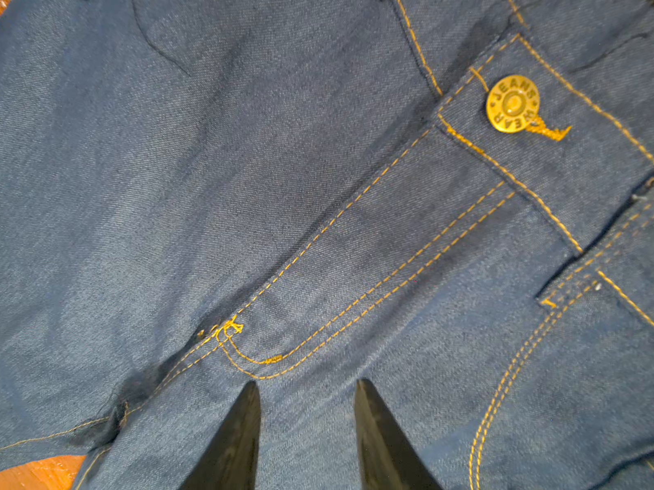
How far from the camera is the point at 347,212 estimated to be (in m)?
0.139

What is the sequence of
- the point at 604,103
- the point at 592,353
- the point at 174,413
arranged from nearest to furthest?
the point at 604,103
the point at 592,353
the point at 174,413

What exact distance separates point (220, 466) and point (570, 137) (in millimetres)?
160

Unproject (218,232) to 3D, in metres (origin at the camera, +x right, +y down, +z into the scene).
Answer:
(-0.062, -0.007, 0.152)

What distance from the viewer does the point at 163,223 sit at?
156mm

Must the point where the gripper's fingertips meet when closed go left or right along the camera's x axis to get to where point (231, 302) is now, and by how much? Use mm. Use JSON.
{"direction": "left", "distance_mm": 49}

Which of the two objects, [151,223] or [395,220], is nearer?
[395,220]

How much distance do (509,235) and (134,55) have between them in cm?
20.4

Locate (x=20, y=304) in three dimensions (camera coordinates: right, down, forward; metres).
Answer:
(-0.220, 0.040, 0.184)

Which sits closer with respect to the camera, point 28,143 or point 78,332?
point 28,143

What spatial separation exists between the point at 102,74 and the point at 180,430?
199 millimetres

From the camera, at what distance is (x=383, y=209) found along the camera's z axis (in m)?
0.136

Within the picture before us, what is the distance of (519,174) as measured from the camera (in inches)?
4.77

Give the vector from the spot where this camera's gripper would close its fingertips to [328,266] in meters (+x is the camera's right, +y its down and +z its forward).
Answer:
(0.008, -0.038, 0.050)

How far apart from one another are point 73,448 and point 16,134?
21.8 centimetres

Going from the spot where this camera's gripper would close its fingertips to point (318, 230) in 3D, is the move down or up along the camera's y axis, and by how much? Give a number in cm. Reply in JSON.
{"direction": "up", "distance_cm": 5.5}

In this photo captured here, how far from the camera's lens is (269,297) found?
154 millimetres

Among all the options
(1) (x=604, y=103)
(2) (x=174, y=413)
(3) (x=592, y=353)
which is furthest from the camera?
(2) (x=174, y=413)

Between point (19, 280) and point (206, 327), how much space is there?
14.5cm

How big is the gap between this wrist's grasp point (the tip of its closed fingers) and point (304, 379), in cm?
7.0

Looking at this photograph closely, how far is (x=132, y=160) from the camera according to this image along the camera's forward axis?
150 millimetres

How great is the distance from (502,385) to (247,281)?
14.4cm

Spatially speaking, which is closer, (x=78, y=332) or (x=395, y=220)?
(x=395, y=220)

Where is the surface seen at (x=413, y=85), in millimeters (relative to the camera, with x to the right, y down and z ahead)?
(38, -67, 125)

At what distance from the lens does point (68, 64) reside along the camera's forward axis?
0.145 m

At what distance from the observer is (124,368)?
18.2cm

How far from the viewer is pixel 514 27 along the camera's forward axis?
11.3cm
